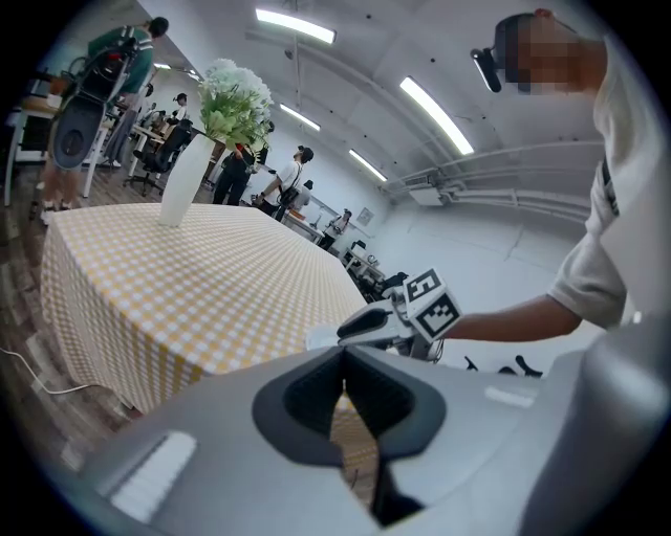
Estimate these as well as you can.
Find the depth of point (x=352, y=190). approx. 4.95m
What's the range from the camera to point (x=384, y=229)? approx. 5.13m
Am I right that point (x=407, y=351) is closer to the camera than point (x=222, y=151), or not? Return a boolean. true
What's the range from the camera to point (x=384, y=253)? approx. 4.41m
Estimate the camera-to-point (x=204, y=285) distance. approx. 0.21m
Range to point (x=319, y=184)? approx. 4.69m
